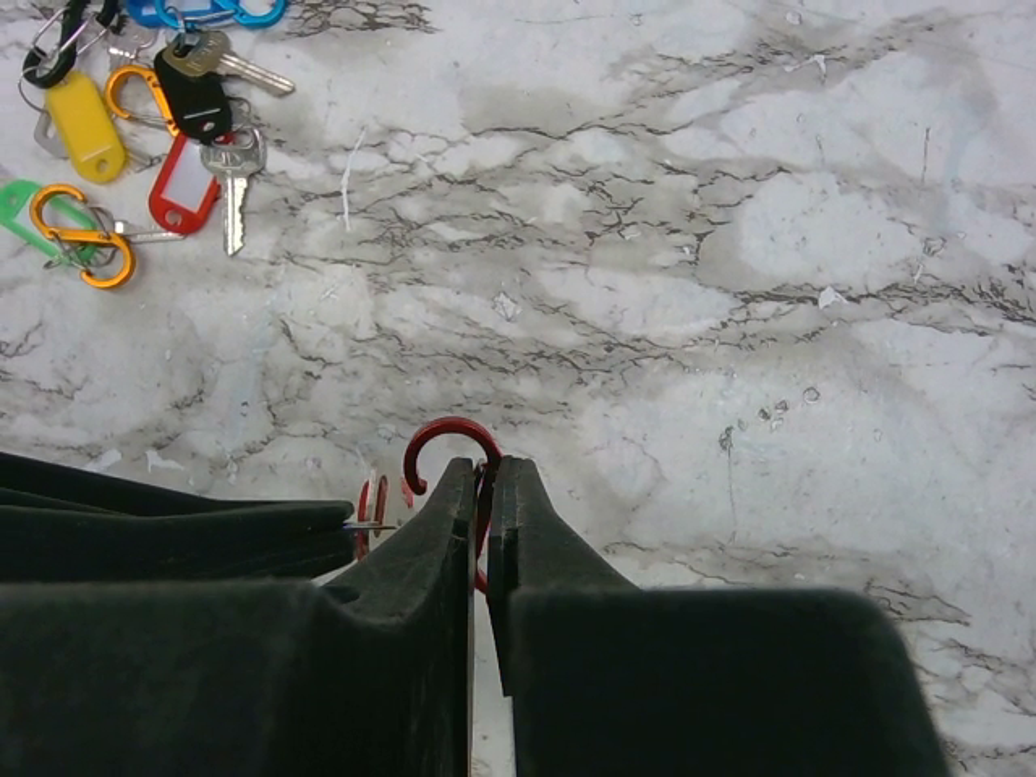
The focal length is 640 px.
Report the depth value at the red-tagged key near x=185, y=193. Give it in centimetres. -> 25.8 cm
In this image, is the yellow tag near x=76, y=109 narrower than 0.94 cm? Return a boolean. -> false
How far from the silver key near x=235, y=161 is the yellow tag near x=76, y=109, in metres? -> 0.073 m
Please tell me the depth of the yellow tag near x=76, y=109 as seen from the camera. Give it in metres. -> 0.263 m
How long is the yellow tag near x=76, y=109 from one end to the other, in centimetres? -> 4.6 cm
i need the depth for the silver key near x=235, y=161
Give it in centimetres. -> 25.9 cm
